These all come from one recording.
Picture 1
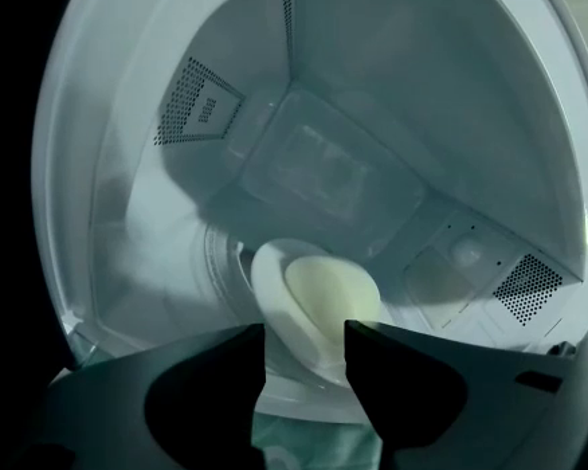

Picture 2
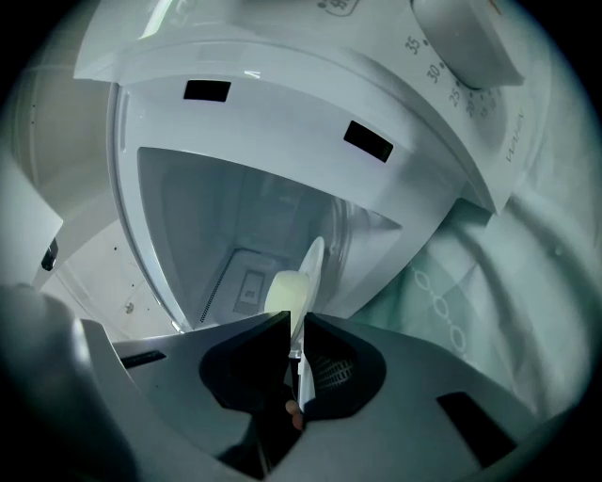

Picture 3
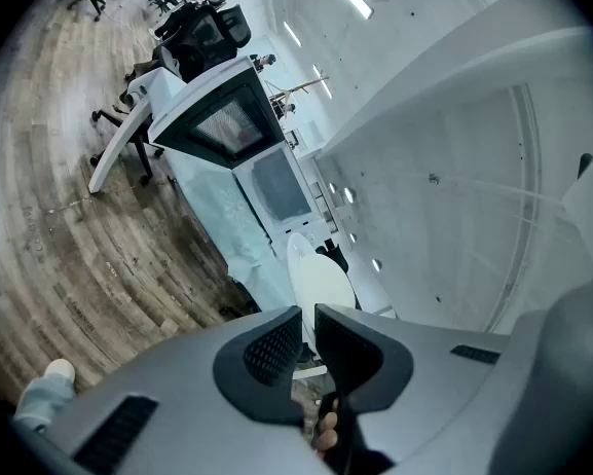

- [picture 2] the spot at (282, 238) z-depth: 374 mm
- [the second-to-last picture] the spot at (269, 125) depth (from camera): 62 mm
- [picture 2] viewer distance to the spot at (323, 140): 66 mm
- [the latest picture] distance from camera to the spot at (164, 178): 994 mm
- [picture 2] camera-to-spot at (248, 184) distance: 286 mm
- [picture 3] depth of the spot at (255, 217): 607 mm
